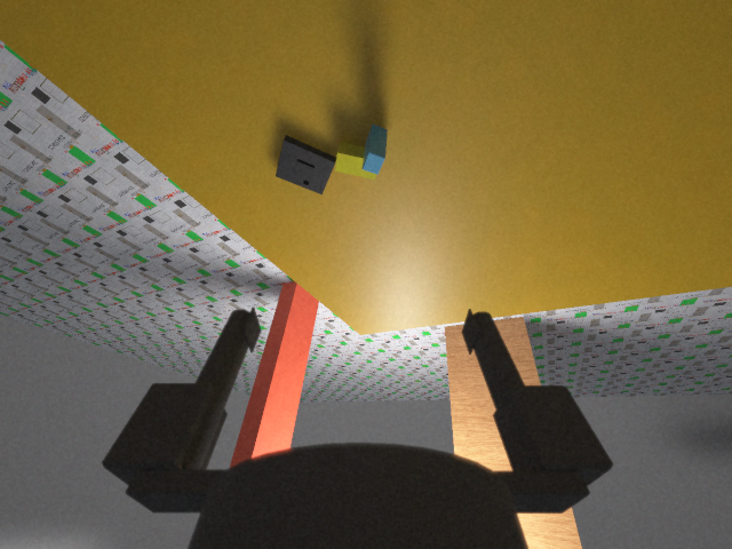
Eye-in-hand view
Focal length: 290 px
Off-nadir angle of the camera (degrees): 55 deg
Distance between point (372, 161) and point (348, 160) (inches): 2.0 in
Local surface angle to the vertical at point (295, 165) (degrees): 88 deg
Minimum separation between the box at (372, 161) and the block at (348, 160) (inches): 0.2 in
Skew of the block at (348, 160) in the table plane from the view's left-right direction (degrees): 11 deg
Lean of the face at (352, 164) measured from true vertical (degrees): 90 deg
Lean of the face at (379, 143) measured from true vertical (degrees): 0 deg
